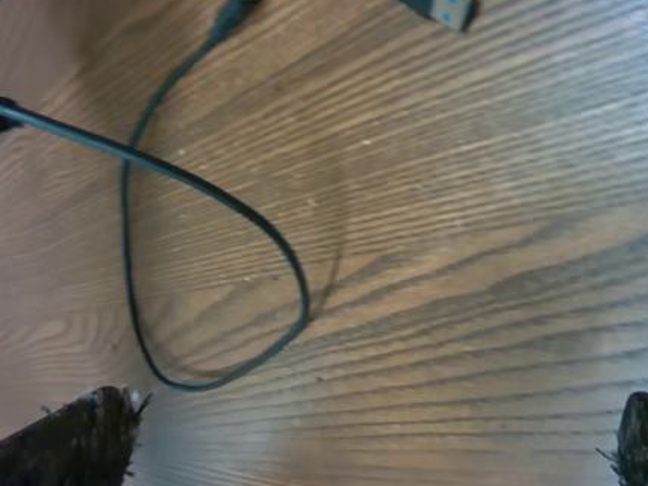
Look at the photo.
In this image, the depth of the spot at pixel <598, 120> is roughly 140 mm.
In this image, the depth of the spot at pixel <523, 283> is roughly 168 mm.
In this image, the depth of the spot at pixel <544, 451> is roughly 178 mm.
